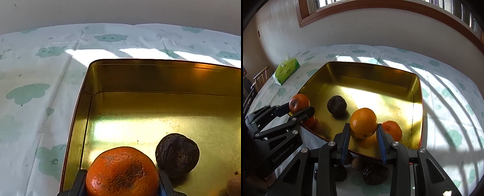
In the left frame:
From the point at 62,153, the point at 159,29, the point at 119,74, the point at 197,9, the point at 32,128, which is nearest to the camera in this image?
the point at 62,153

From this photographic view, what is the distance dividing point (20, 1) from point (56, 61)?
1.284ft

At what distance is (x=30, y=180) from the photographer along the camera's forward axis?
155 mm

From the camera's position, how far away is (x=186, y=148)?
5.98 inches

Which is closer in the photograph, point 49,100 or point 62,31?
point 49,100

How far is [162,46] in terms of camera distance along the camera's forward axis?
359mm

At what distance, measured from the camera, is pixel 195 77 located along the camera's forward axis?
23.1cm

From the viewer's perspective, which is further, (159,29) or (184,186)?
(159,29)

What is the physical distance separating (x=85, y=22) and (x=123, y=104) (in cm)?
43.4

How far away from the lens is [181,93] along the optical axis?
0.813ft

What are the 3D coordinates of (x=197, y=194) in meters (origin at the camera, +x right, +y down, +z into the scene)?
(0.068, 0.083, 0.145)

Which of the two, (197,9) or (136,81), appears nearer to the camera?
(136,81)

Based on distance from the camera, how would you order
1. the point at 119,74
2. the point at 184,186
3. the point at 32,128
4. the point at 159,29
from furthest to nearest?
the point at 159,29, the point at 119,74, the point at 32,128, the point at 184,186

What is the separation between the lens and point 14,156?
0.17 m

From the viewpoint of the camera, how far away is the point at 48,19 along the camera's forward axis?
0.56 metres

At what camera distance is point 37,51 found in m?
0.36

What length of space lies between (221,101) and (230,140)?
6.7 cm

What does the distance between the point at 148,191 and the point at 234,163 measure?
13.1 cm

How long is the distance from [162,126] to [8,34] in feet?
1.58

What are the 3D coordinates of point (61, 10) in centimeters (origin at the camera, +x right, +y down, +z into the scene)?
(-18.1, -27.8, 54.8)

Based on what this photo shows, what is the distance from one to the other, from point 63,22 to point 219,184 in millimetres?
598

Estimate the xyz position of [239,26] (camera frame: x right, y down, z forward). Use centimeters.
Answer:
(39.4, -25.5, 53.7)

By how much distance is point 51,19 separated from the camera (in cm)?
56.4
